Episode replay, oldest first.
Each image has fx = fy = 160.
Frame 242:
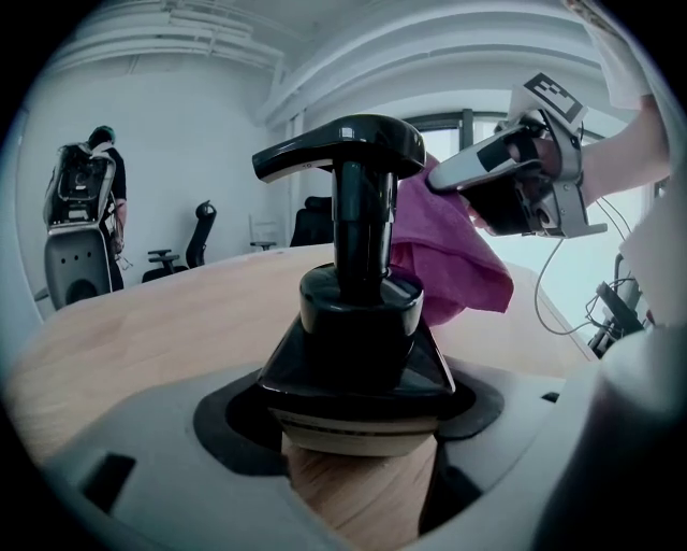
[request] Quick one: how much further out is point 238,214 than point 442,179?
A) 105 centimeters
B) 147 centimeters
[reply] B
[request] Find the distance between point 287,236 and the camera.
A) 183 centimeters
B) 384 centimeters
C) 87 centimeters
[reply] A
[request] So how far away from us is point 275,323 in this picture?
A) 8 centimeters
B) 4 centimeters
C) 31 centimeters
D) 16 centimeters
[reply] D
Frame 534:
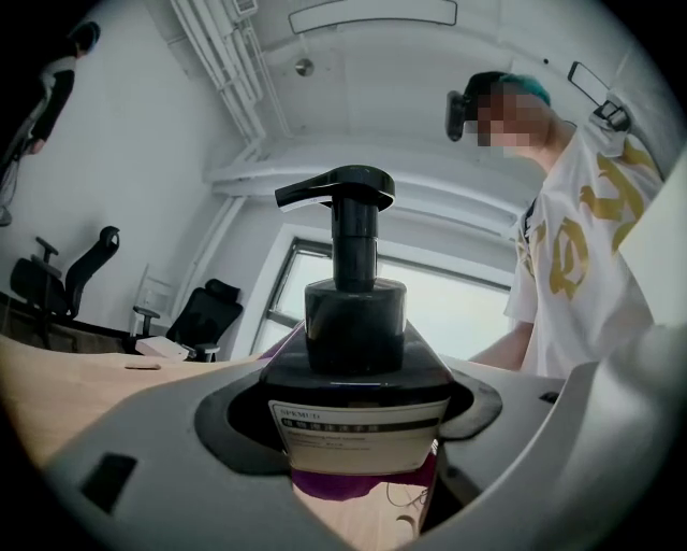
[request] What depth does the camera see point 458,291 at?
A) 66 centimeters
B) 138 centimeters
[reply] B
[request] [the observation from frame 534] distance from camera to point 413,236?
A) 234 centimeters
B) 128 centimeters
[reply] B
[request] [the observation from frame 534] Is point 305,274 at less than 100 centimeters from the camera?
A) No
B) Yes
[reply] A
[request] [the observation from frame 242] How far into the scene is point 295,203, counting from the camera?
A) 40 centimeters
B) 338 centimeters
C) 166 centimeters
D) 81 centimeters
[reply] C
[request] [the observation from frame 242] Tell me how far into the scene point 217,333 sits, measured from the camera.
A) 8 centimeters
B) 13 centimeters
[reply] B
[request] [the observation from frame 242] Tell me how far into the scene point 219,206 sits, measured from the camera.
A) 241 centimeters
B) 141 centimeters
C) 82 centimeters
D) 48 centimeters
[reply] B
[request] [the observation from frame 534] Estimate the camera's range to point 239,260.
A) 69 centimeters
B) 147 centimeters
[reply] B
